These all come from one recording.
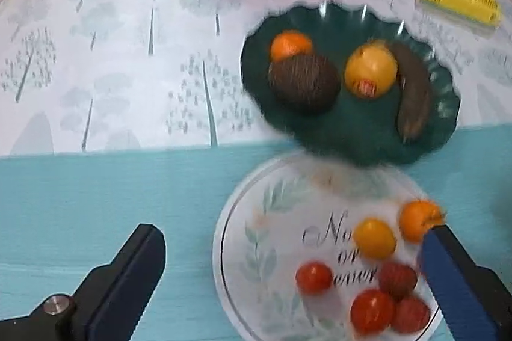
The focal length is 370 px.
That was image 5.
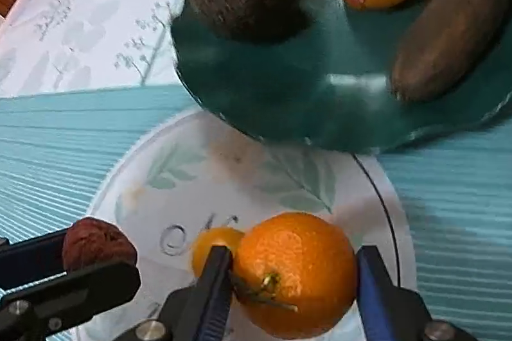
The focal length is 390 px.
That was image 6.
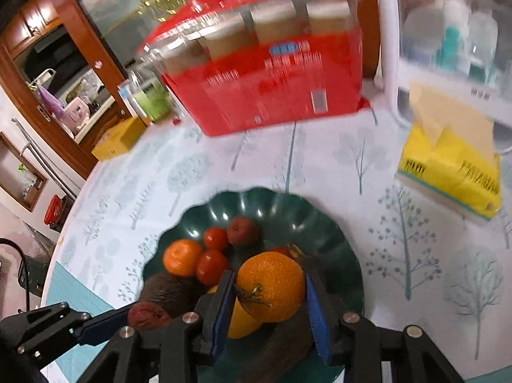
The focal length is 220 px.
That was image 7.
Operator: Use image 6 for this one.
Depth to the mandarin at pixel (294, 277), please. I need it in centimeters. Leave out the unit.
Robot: 11
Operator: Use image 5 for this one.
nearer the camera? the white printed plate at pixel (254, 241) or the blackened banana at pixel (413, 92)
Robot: white printed plate
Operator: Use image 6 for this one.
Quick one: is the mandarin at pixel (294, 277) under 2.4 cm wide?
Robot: No
